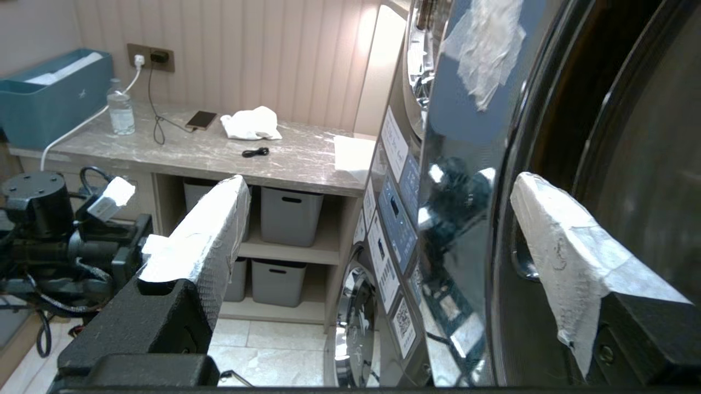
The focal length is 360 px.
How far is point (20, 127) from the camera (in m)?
1.077
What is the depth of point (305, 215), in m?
1.432
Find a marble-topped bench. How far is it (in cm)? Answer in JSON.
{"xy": [229, 156], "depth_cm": 127.9}
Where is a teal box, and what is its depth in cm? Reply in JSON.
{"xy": [52, 96], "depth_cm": 111.6}
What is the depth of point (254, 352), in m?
1.611
